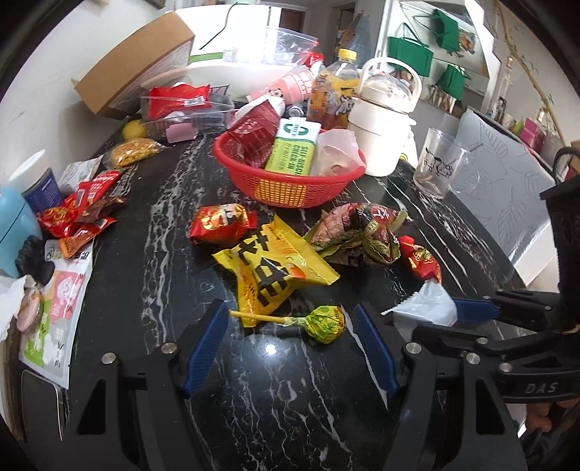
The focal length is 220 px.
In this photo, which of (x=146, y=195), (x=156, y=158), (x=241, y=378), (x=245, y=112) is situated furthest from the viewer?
(x=245, y=112)

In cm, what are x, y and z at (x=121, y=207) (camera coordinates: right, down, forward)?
(-21.0, -4.8, 22.0)

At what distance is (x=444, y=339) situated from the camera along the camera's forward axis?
96mm

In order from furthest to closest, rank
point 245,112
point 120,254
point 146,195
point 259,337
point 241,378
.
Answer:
point 245,112 > point 146,195 > point 120,254 > point 259,337 > point 241,378

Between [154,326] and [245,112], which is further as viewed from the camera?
[245,112]

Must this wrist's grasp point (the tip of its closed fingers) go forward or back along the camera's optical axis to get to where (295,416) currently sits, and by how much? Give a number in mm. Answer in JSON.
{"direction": "back", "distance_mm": 20}

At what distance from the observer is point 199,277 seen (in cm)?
17.3

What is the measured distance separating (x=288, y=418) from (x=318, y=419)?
19 millimetres

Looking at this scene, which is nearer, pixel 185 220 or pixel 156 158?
pixel 185 220

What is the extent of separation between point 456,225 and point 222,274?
1.126 feet

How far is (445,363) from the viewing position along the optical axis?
62 millimetres

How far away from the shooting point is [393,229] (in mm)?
170

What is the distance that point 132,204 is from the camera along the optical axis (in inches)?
8.84

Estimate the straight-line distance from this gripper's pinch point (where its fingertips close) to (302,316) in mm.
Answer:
38

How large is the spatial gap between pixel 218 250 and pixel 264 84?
0.50 metres

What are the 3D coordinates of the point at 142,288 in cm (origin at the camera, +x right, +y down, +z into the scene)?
(-12.4, 3.7, 15.6)

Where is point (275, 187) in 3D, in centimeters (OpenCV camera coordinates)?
(-1.2, -5.4, 20.2)

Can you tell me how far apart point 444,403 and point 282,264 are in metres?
0.18

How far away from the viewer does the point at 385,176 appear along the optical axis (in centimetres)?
34.5

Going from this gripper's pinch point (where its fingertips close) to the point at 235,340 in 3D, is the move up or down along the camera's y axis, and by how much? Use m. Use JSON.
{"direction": "down", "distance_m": 0.032}

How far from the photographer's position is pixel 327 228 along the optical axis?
0.18 metres

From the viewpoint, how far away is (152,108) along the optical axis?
31.1cm

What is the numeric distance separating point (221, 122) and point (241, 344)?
41.4cm

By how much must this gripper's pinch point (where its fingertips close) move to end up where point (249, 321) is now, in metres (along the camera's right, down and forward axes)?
(-0.026, 0.016, 0.011)

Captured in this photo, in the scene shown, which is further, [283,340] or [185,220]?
[185,220]

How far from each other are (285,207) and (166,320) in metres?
0.17

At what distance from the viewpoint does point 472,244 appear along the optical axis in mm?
255
